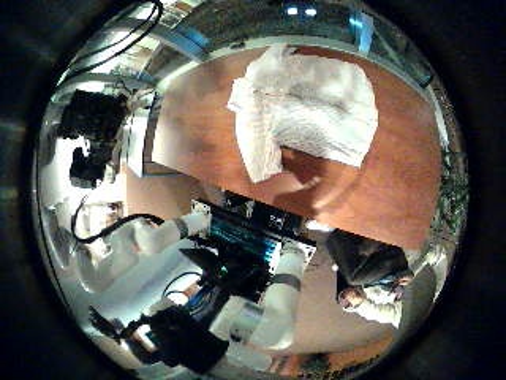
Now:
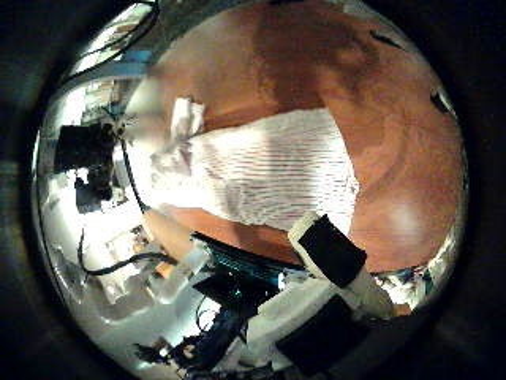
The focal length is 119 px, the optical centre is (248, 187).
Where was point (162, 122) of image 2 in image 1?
[224, 92]
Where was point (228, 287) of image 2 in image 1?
[214, 261]
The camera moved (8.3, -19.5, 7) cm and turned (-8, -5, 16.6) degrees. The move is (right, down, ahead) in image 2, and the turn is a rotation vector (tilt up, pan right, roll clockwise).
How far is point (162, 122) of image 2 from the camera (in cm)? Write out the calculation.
Same point in image 1: (224, 92)
Lens distortion: too large to triangulate
Estimated depth ≈ 27.7 cm
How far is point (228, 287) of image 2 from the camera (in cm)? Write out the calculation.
Same point in image 1: (214, 261)
Lens distortion: too large to triangulate
Estimated depth ≈ 47.7 cm
